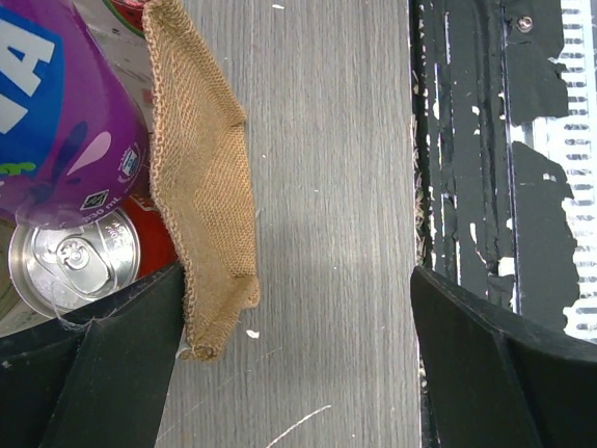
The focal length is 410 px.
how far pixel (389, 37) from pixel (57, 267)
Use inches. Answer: About 10.2 in apart.
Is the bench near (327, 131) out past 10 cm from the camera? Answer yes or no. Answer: Yes.
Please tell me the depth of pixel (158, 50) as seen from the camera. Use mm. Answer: 136 mm, roughly.
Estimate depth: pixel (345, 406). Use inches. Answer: I'd estimate 10.9 in.
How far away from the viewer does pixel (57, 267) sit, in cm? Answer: Roughly 16.6 cm from the viewpoint.
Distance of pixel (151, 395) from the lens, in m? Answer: 0.113 m, roughly.
